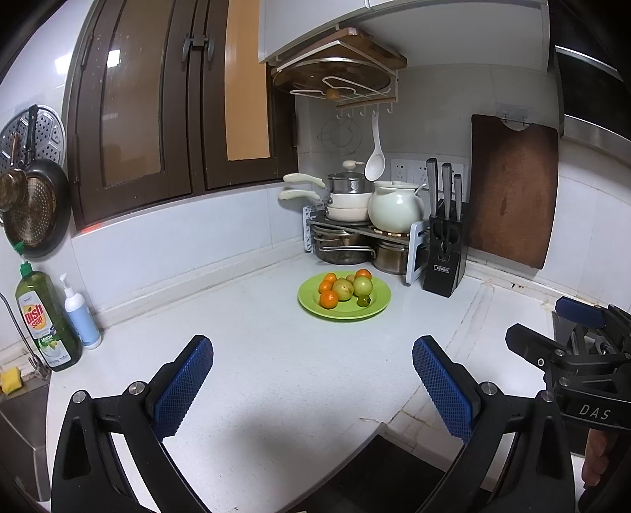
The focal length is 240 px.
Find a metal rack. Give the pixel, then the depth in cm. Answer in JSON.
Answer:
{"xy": [347, 227], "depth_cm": 69.8}

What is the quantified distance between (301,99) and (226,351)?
32.59 inches

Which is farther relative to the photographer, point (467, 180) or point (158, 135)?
point (467, 180)

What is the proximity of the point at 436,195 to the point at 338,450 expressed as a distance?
512 millimetres

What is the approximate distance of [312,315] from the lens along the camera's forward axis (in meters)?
0.516

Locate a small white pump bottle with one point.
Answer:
(81,314)

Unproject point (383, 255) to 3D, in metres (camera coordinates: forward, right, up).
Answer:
(0.686, 0.204, 0.034)

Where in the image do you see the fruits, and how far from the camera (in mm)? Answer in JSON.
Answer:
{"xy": [345, 289], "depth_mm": 540}

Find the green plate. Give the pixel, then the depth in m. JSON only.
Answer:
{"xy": [375, 306], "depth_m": 0.514}

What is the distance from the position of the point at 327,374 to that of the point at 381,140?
28.96 inches

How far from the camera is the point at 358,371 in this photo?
0.363m

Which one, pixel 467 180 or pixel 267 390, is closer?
pixel 267 390

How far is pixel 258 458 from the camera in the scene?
0.227 m

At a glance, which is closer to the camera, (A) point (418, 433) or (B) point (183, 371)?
(B) point (183, 371)

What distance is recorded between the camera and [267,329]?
1.563ft

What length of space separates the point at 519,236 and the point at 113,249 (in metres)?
1.049

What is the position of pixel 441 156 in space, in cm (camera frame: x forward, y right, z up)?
(60.0, 38.6, 33.4)

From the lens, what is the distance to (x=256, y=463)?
220 mm

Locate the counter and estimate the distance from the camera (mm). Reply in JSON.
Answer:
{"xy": [252, 355], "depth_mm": 407}

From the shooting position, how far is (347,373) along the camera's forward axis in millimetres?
362

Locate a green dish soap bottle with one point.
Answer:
(46,322)

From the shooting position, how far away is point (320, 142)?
0.761 m

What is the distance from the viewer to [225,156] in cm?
65.1
